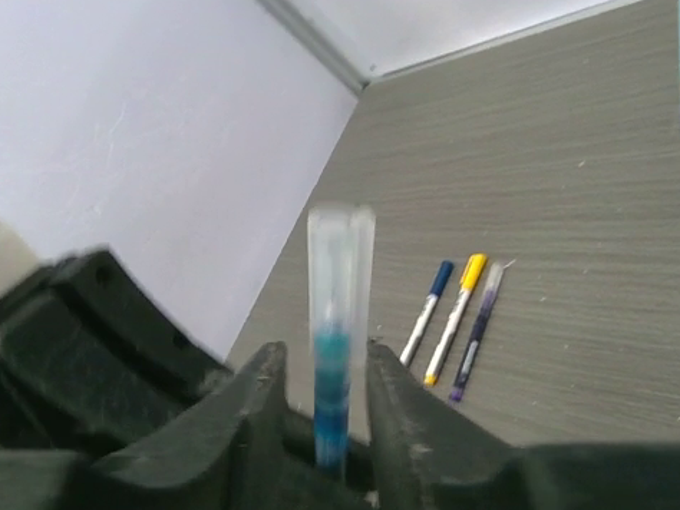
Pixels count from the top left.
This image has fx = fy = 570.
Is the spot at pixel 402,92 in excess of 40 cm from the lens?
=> yes
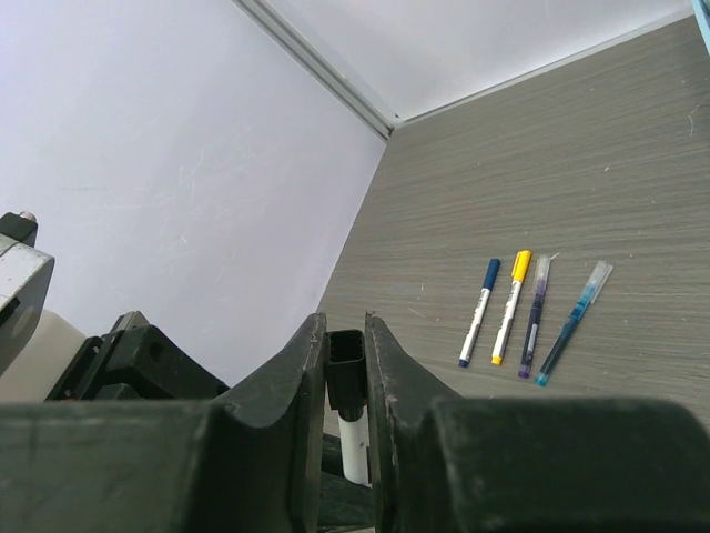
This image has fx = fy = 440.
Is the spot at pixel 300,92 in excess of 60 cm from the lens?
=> yes
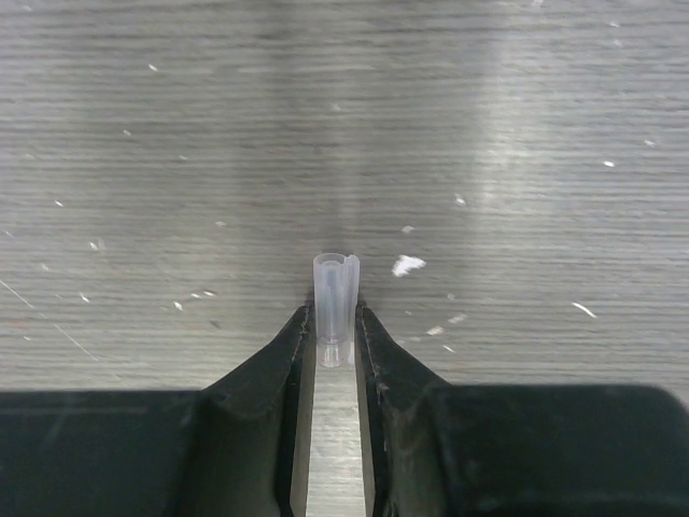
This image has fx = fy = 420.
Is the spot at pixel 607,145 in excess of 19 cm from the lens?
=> no
